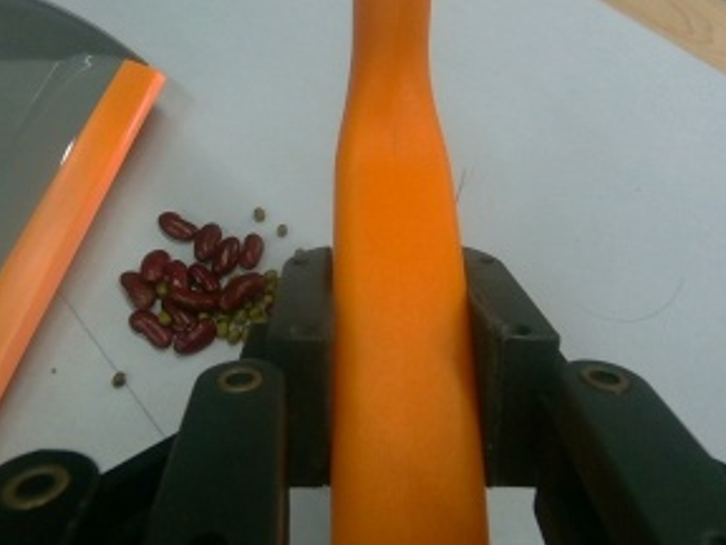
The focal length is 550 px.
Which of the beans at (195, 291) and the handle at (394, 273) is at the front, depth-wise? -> The handle is nearer the lens.
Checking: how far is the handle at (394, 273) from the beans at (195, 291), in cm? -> It comes to 11.1 cm.
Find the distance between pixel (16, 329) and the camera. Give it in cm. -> 16.4 cm or so.
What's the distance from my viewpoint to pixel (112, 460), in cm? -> Estimated at 15.9 cm.
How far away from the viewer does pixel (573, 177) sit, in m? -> Looks like 0.230 m.
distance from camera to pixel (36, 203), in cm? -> Estimated at 19.9 cm.
